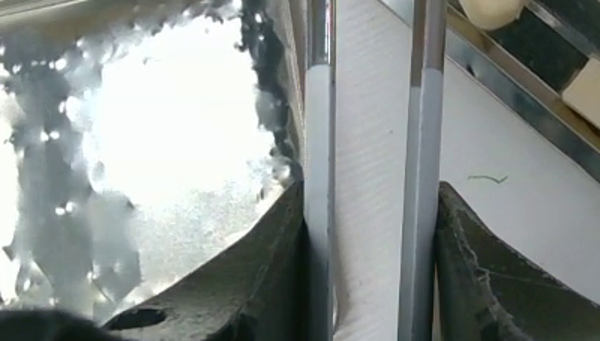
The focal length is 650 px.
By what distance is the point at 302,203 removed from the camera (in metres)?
0.126

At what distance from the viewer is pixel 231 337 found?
0.212 feet

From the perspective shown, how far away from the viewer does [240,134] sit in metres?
0.299

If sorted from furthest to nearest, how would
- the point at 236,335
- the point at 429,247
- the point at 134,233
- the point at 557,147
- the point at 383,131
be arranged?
the point at 134,233 → the point at 383,131 → the point at 557,147 → the point at 429,247 → the point at 236,335

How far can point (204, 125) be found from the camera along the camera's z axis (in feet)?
0.994

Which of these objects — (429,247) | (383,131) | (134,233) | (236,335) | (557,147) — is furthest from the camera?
(134,233)

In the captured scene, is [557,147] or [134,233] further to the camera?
[134,233]

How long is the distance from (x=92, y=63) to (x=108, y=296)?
10.8 cm

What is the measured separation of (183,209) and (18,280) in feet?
0.285

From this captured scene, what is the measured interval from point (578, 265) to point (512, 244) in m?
0.029

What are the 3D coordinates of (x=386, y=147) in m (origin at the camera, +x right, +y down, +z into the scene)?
(0.039, -0.010, 0.286)

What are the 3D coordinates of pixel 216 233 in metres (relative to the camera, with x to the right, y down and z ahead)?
(-0.036, 0.028, 0.301)

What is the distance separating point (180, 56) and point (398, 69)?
3.98 inches

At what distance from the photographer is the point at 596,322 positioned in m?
0.070

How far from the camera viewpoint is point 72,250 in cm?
31.7

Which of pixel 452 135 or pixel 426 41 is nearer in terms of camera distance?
pixel 426 41

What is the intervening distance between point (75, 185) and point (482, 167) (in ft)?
0.615

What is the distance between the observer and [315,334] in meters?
0.115

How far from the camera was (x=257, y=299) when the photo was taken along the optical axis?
83mm

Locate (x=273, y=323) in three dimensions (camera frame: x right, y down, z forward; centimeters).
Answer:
(-0.3, 1.8, 8.1)

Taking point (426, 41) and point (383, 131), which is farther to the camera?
point (383, 131)

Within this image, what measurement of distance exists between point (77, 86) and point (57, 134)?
24 millimetres

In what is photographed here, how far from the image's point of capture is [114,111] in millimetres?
313
